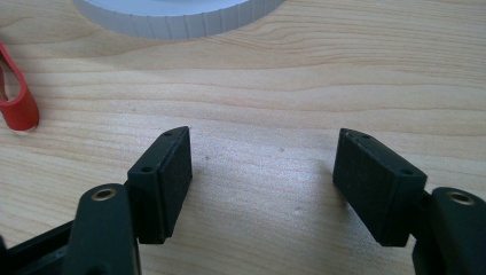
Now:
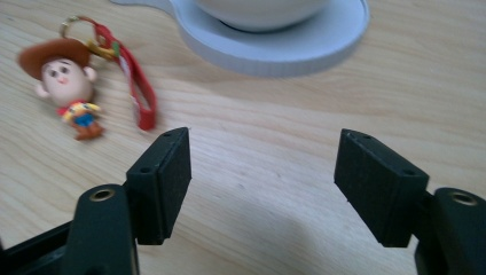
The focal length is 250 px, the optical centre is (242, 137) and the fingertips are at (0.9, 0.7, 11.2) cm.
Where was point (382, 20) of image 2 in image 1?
out of view
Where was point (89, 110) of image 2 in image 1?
out of view
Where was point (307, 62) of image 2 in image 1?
[231, 10]
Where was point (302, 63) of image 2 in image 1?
[224, 13]
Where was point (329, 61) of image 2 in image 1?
[259, 7]
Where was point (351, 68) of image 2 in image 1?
[287, 13]
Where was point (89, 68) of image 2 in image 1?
out of view
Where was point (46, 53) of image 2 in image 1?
out of view
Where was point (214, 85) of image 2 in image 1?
[119, 58]
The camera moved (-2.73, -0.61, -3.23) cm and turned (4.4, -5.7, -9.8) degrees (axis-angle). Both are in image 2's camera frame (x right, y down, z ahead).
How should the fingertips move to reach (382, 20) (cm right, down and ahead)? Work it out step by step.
In image 1: out of view, so can't triangulate
Depth by eye ≈ 23.1 cm
Right of the camera ≈ 13.1 cm
Down from the camera ≈ -11.0 cm
From the fingertips = (right, down, depth) - fingertips = (13.1, -11.0, 23.1) - (0.9, 0.7, 11.2) = (12.2, -11.7, 11.9) cm
If I closed now, would that point be between the fingertips? no
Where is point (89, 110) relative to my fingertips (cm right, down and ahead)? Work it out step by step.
In image 1: out of view, so can't triangulate
Depth by eye ≈ 15.8 cm
Right of the camera = (x - centre x) × depth / focal length = (89 - 242) × 15.8 / 250 = -9.7 cm
Down from the camera = (y - centre y) × depth / focal length = (110 - 137) × 15.8 / 250 = -1.7 cm
From the fingertips = (right, down, depth) - fingertips = (-9.7, -1.7, 15.8) - (0.9, 0.7, 11.2) = (-10.6, -2.4, 4.6) cm
If I closed now, would that point be between the fingertips? no
